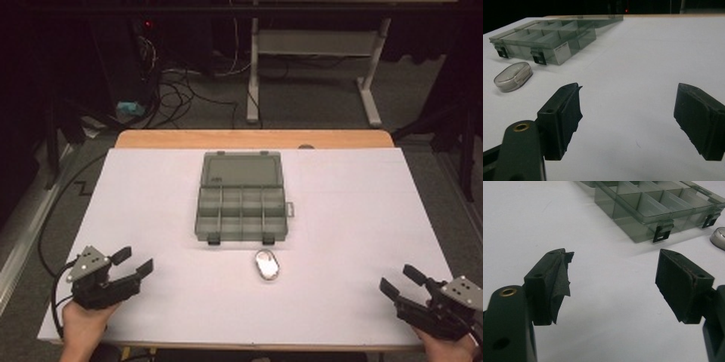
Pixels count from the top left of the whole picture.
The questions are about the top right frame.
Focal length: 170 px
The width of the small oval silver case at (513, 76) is 5.8cm.
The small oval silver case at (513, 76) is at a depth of 24.7cm.
